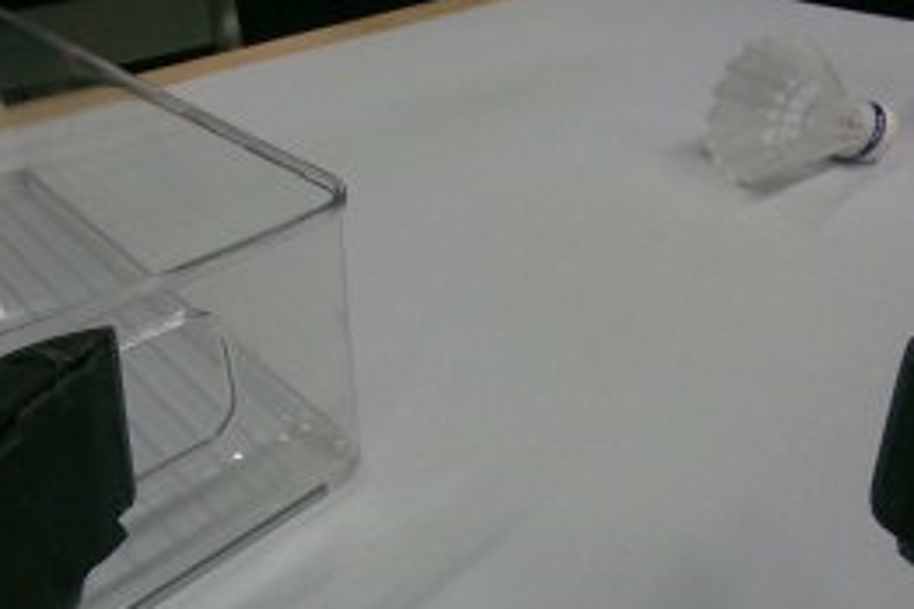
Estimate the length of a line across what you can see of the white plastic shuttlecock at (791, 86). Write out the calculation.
True size ≈ 5.5 cm
Endpoints: (782, 39), (808, 166)
Size in pixels = sqrt((808 - 782)^2 + (166 - 39)^2) = 130 px
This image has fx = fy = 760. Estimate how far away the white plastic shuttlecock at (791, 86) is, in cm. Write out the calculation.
Depth = focal length * true size / size in pixels = 760 * 5.5 / 130 = 32.2 cm
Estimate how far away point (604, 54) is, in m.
0.481
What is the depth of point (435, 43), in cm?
49.0
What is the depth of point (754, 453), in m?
0.204
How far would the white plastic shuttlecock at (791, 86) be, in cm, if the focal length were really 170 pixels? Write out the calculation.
Depth = focal length * true size / size in pixels = 170 * 5.5 / 130 = 7.2 cm
